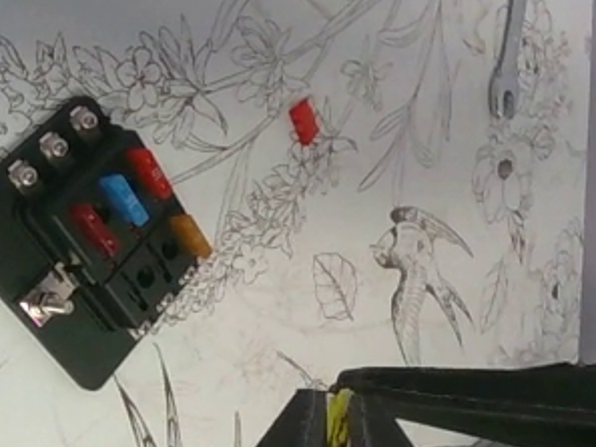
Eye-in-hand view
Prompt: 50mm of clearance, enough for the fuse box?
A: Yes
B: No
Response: B

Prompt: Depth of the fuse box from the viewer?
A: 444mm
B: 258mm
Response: B

